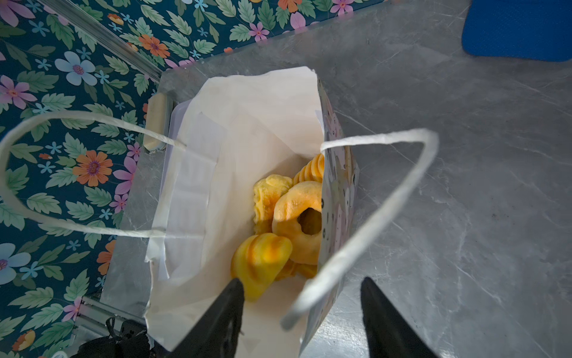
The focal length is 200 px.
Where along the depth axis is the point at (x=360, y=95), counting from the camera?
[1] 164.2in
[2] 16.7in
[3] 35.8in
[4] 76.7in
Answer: 2
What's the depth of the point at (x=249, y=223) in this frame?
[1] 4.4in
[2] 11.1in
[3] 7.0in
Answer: 2
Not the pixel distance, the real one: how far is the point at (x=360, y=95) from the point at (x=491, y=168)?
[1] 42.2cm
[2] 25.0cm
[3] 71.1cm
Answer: 2
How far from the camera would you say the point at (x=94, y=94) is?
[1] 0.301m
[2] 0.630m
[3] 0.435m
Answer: 2
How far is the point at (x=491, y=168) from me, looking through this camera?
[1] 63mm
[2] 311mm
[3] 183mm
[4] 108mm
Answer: 2
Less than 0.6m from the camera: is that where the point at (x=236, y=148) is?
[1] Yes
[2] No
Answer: 1
